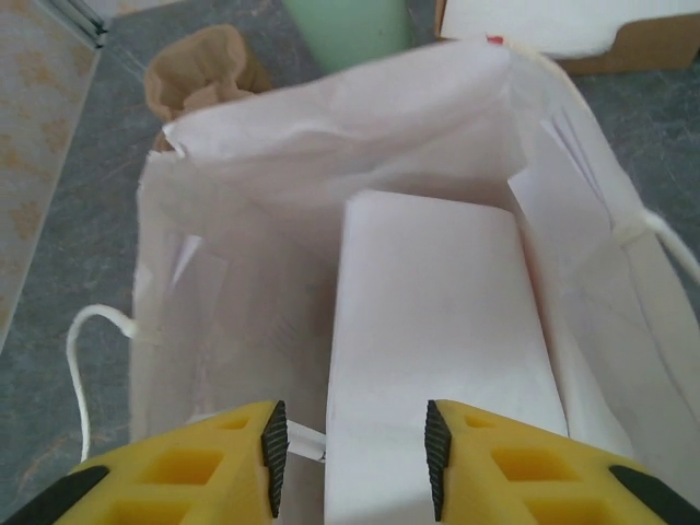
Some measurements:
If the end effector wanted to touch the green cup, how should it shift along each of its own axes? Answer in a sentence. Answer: Expressed in the hand's own frame, the displacement to the green cup is 0.8 centimeters left, 8.8 centimeters up and 35.9 centimeters forward.
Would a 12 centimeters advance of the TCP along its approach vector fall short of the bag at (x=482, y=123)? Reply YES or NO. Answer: NO
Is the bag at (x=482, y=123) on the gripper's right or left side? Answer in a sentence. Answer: Relative to the gripper, the bag at (x=482, y=123) is on the right.
